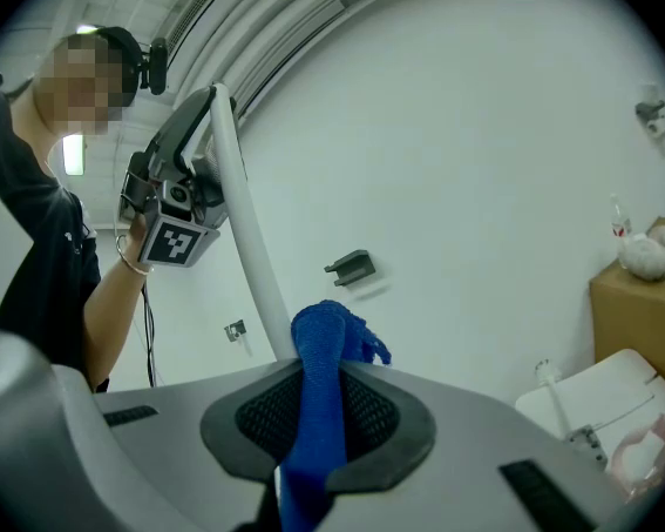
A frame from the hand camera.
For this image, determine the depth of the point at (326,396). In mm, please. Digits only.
83
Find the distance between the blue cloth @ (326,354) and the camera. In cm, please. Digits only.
9.5
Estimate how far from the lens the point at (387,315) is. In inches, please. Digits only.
27.4
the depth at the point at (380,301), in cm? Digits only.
70.9
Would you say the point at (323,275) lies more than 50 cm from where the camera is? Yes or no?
yes
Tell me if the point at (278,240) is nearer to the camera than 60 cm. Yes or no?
no
